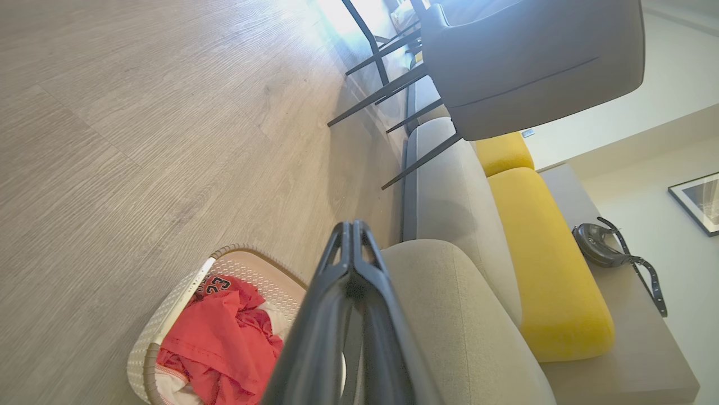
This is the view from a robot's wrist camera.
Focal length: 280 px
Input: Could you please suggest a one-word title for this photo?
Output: Laundry
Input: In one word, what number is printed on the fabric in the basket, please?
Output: 23
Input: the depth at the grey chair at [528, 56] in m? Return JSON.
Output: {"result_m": 0.78}
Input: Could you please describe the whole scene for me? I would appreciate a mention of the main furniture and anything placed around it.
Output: The tilted view shows an indoor room with a light floor, a grey chair with dark legs, and a long seat with grey cushions and yellow backrests. A light basket holding red and white fabric sits on the floor, and a black object with a strap rests on the ledge behind the seat. A framed picture hangs on the wall, and a dark gripper is in the foreground.
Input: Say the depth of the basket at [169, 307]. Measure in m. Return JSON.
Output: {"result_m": 0.31}
